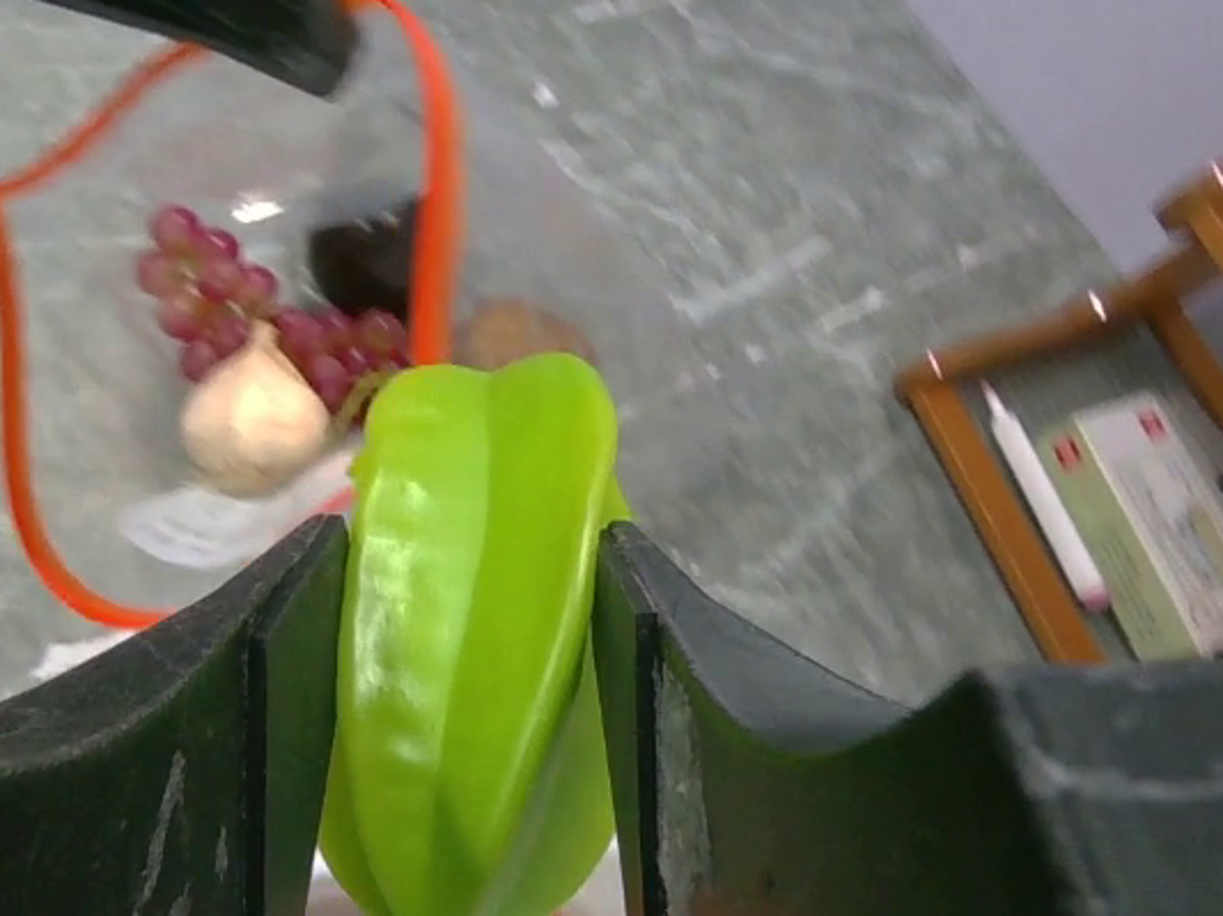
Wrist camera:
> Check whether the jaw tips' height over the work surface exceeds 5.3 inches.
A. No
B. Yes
B
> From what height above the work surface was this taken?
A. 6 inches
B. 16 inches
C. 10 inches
B
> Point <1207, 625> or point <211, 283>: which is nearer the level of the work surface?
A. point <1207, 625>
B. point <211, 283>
A
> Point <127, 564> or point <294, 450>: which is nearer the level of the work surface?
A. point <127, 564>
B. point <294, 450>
A
